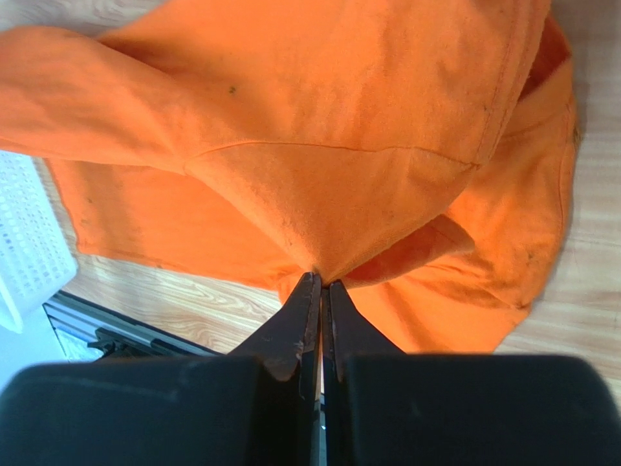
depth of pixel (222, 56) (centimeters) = 30.7
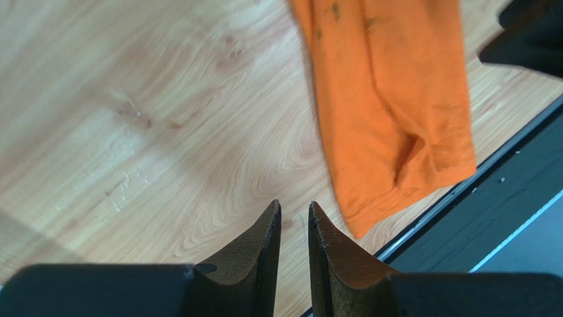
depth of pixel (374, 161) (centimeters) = 31.1
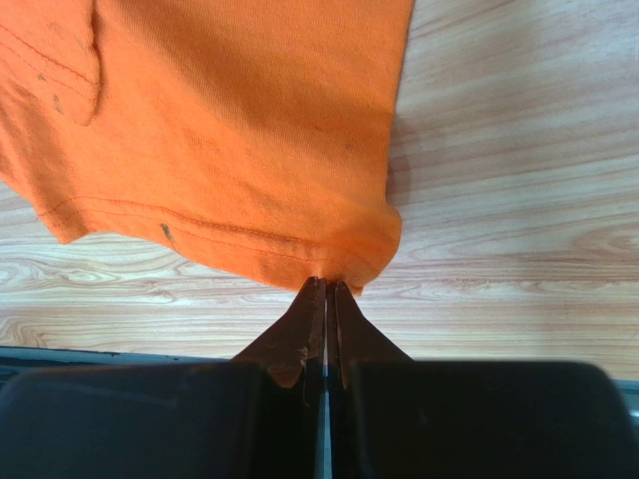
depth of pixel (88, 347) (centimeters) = 32.1
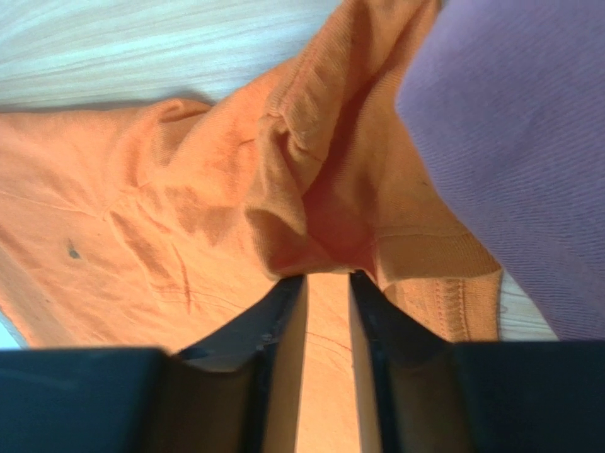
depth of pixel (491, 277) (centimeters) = 14.5
